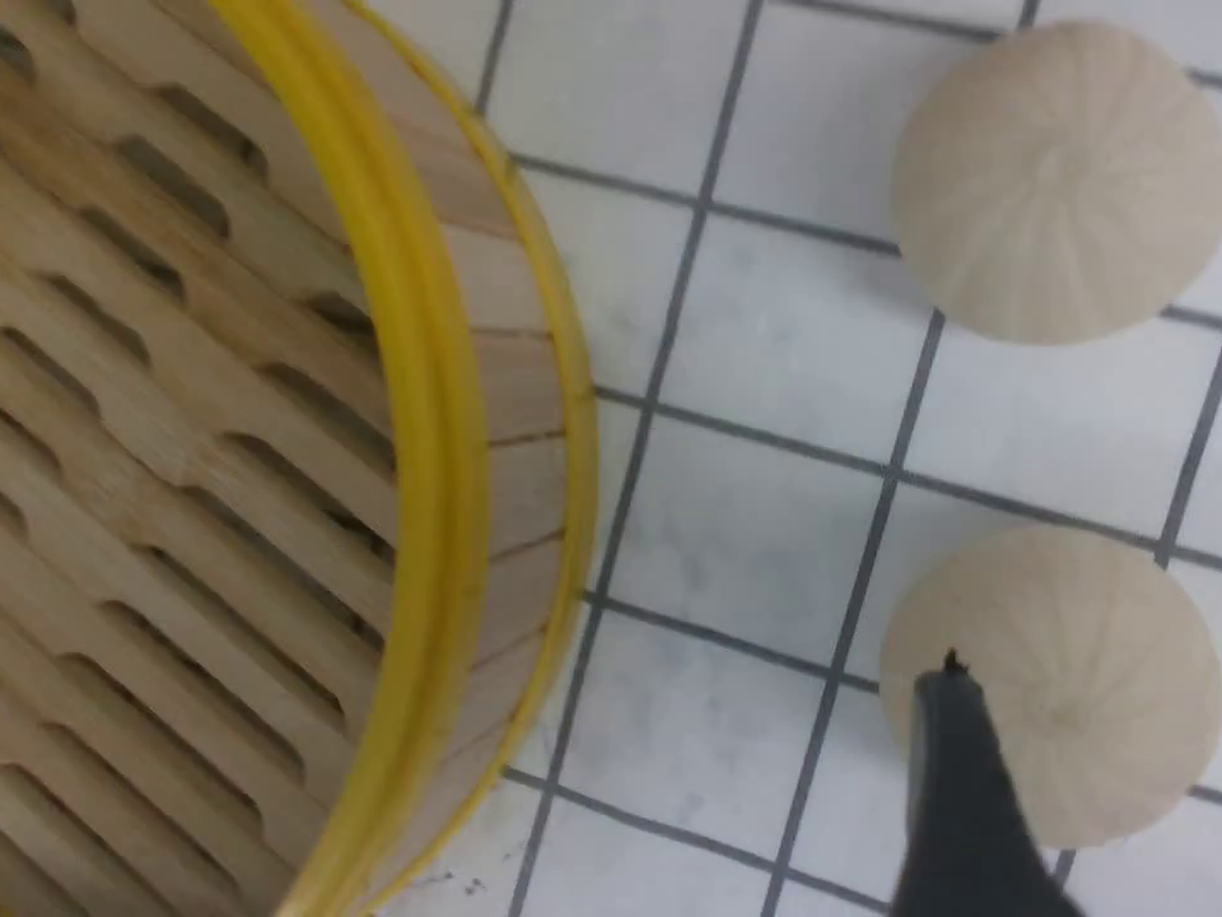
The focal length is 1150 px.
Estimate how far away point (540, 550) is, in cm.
20.2
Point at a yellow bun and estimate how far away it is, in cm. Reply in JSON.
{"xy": [1063, 154], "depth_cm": 17.0}
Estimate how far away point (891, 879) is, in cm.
21.9
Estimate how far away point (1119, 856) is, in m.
0.209
